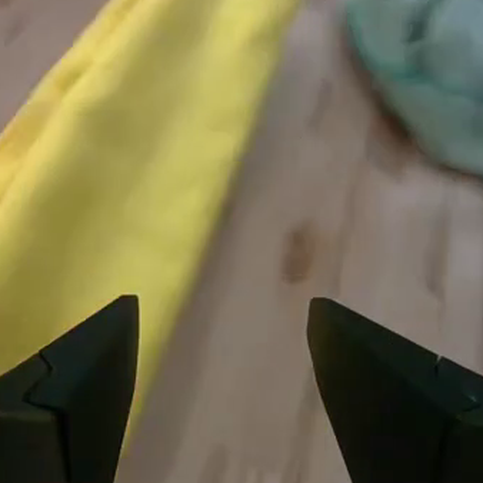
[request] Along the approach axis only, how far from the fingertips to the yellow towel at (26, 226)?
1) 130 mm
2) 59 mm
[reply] 2) 59 mm
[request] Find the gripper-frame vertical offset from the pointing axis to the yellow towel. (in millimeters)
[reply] up by 4 mm
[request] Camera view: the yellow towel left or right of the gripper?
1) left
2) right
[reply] 1) left
